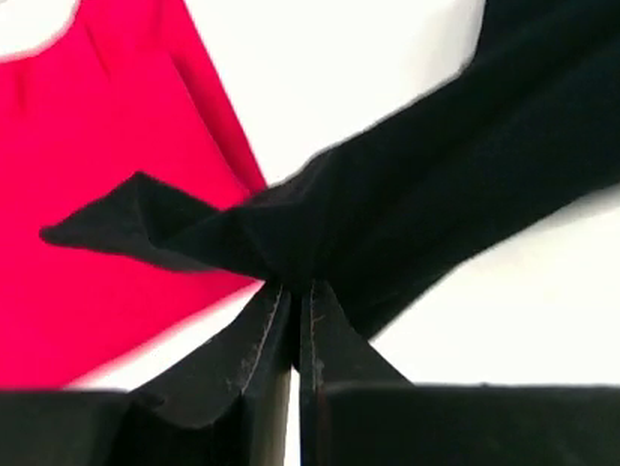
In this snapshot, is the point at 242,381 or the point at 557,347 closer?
the point at 242,381

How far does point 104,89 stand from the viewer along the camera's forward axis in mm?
423

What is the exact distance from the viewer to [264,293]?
129 millimetres

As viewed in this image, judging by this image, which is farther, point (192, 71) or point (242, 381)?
point (192, 71)

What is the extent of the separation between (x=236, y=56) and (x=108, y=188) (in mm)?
138

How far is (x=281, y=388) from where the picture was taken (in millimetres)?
86

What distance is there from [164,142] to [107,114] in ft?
0.159

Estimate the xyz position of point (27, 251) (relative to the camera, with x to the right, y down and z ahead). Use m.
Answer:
(-0.201, 0.013, 0.420)

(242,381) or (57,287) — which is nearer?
(242,381)

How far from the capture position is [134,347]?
426 millimetres

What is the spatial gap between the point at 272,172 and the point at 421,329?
159 mm

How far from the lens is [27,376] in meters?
0.425

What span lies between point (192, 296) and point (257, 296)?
29.5 centimetres

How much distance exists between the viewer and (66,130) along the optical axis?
419 mm

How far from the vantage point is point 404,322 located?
1.403 feet

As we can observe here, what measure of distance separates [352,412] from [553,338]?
0.427 meters

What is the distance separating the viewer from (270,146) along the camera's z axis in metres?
0.441

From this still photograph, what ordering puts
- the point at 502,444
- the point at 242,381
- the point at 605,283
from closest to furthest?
1. the point at 502,444
2. the point at 242,381
3. the point at 605,283

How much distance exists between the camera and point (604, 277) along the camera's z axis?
417mm

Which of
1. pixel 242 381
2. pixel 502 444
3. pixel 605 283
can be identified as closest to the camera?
pixel 502 444

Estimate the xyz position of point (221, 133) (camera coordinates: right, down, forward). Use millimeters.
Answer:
(-64, -72, 424)

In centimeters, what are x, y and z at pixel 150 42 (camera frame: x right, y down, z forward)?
(-11.7, -14.0, 43.1)

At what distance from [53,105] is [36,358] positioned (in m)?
0.183
